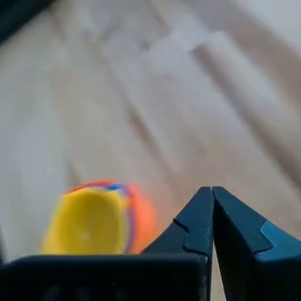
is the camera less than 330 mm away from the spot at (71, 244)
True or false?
True
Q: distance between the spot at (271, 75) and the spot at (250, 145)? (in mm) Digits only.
78
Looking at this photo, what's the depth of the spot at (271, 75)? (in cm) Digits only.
26.8
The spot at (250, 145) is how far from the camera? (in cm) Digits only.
25.9
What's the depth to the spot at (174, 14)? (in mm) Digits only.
338
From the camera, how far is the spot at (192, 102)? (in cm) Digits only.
29.7
